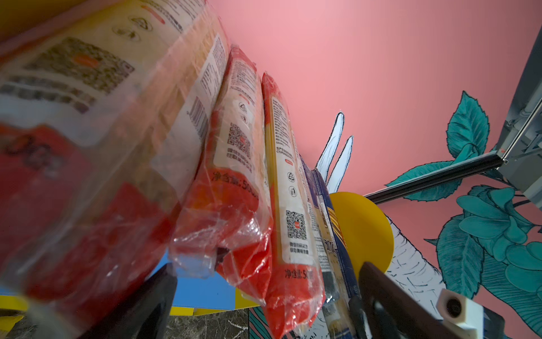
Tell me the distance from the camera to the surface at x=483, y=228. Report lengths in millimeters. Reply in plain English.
It's about 555 mm away.
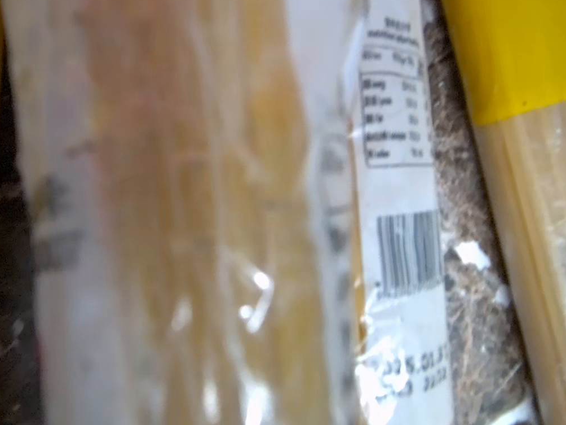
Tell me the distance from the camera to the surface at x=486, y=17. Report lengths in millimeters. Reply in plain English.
It's about 139 mm away.
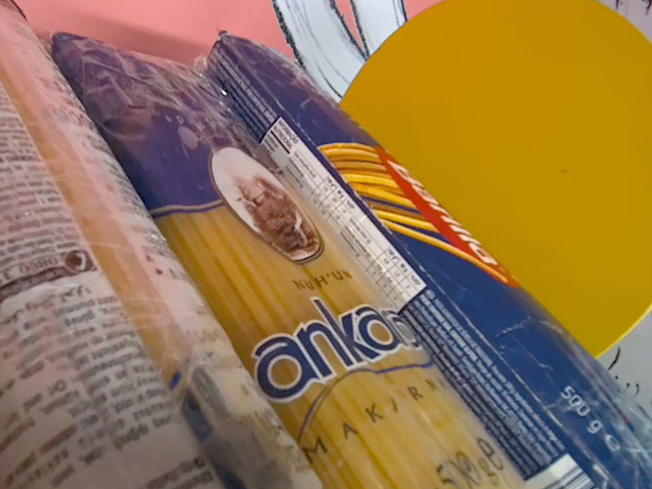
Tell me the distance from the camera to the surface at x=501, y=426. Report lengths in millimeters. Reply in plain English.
It's about 187 mm away.
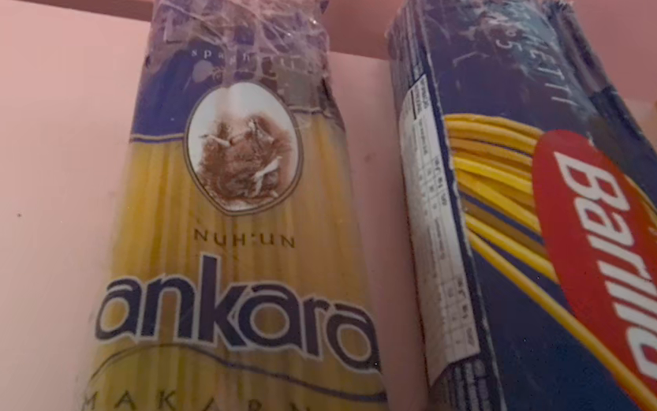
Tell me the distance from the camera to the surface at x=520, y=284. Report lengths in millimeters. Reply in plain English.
It's about 152 mm away.
